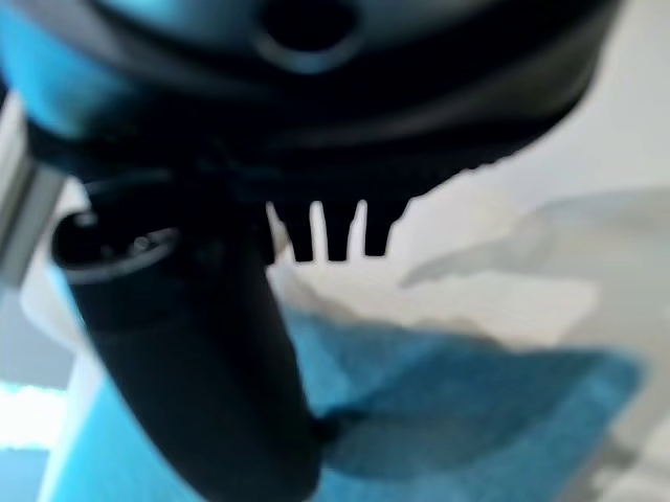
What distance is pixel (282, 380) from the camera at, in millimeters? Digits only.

72

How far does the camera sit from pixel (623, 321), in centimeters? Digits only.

17.0

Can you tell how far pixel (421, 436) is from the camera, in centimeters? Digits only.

14.6

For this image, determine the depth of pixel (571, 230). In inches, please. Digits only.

7.9

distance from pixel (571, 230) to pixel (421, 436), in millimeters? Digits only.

158

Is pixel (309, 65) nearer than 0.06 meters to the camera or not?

Yep

